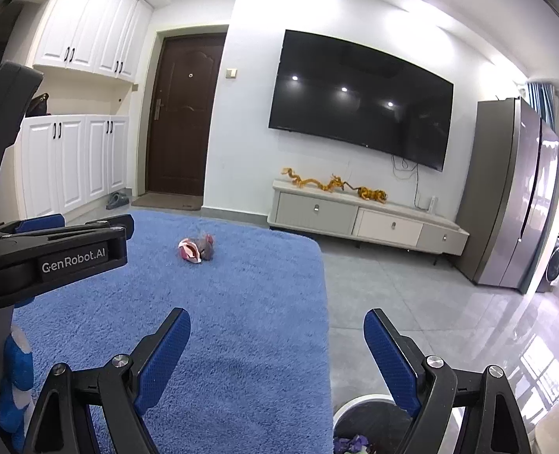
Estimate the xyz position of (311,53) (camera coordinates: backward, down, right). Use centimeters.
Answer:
(-150.8, -135.4, 24.6)

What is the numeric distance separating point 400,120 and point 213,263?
74.59 inches

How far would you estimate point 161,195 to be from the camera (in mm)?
2509

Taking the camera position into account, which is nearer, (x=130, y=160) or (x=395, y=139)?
(x=395, y=139)

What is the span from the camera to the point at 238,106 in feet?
5.74

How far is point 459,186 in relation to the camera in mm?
1864

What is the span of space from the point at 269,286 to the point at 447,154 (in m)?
2.23

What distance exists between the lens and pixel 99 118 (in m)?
1.64

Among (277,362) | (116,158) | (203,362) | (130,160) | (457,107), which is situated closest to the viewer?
(203,362)

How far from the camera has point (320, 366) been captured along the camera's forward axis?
0.26 metres

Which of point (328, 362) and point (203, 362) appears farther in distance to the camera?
point (328, 362)

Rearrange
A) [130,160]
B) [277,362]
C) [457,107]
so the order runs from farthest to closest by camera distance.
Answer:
[130,160] → [457,107] → [277,362]

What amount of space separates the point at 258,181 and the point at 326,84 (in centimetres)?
96.8

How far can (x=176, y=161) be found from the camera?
2.51 meters

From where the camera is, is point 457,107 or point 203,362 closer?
point 203,362

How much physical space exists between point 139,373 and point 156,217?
65.8 centimetres

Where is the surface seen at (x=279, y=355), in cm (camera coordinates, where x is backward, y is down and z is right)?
(-27.5, 16.2, 0.1)

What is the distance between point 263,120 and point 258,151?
0.852ft

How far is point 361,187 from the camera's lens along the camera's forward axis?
1.83 metres

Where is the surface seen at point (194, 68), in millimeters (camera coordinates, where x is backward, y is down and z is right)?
(-2156, -1794, -936)

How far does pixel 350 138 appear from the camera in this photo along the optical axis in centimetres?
174.2

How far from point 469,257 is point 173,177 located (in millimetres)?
3179

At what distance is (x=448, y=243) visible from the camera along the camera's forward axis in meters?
1.75
